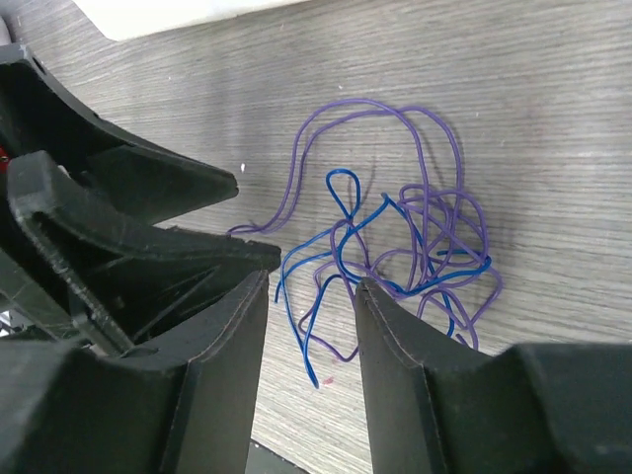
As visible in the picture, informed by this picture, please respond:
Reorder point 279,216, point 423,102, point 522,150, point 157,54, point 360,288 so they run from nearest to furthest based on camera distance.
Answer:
1. point 360,288
2. point 522,150
3. point 423,102
4. point 279,216
5. point 157,54

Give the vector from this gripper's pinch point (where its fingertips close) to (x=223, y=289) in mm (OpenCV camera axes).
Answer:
(-42, 7, 35)

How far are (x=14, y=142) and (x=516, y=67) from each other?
7.36 inches

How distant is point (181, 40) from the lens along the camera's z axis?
26.2 centimetres

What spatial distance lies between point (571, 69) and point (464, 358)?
12.7cm

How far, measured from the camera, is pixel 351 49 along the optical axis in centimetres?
18.9

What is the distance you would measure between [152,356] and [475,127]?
0.488 feet

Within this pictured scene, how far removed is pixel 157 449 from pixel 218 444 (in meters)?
0.024

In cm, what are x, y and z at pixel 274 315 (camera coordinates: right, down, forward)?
(-2.7, 5.0, 24.3)

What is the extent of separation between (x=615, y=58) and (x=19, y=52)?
0.719ft

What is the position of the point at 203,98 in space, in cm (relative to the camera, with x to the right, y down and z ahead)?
(-7.5, -9.2, 25.5)

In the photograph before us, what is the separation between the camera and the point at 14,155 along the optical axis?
0.423 feet

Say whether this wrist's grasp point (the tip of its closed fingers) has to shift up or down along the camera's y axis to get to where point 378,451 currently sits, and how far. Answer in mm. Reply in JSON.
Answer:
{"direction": "down", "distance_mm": 35}

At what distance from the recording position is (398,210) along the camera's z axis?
0.606 ft

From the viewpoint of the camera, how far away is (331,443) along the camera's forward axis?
0.230m

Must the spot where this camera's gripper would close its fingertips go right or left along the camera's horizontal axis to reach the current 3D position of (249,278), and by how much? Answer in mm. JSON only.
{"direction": "left", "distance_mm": 21}

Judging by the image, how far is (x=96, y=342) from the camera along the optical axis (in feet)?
0.463

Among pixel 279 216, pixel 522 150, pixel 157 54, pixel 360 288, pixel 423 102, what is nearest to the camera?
pixel 360 288

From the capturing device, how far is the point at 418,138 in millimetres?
175

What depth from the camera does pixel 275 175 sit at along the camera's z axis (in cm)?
22.8

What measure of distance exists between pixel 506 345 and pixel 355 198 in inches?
3.78

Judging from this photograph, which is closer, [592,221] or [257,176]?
[592,221]

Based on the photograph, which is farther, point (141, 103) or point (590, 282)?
point (141, 103)

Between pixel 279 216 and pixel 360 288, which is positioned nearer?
pixel 360 288

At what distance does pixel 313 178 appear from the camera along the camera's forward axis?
212 mm

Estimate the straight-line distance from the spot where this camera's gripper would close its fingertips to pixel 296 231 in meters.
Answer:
0.078

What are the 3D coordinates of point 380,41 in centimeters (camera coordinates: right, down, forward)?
(3.0, -9.1, 18.0)
